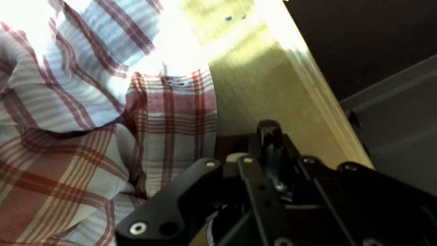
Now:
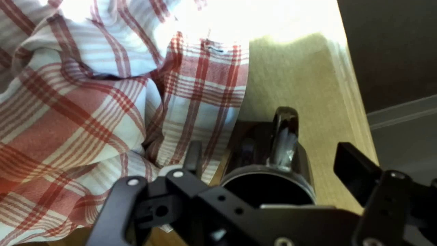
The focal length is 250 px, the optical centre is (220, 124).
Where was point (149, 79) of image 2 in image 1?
[117, 124]
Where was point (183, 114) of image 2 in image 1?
[160, 149]
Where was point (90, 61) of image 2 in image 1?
[49, 127]
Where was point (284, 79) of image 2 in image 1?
[252, 96]
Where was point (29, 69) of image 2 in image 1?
out of view
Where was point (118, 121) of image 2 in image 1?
[90, 177]
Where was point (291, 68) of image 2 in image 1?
[257, 85]
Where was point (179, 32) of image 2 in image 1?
[137, 72]
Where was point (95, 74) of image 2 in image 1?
[59, 135]
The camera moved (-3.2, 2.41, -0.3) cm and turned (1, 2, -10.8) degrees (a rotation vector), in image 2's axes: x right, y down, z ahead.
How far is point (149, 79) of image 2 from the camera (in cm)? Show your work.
In image 1: (117, 124)
Lens distortion: small
With the camera's turn undone = (117, 124) rotated by (-1, -2, 10.8) degrees = (108, 108)
Disparity in x = 108 - 149 = -41 px
Pixels from centre = 108 - 220 = -112 px
Depth = (focal length * move right - pixels from centre * move ahead) / disparity = (250 * (-3.2) - (-112) * (-0.3)) / (-41) = (-800 - 33.6) / (-41) = -833.6 / (-41) = 20.3 cm
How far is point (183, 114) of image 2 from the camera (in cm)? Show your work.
In image 1: (160, 149)
Lens distortion: small
With the camera's turn undone = (160, 149) rotated by (-1, -2, 10.8) degrees = (147, 141)
Disparity in x = 147 - 183 = -36 px
Pixels from centre = 147 - 220 = -73 px
Depth = (focal length * move right - pixels from centre * move ahead) / disparity = (250 * (-3.2) - (-73) * (-0.3)) / (-36) = (-800 - 21.9) / (-36) = -821.9 / (-36) = 22.8 cm
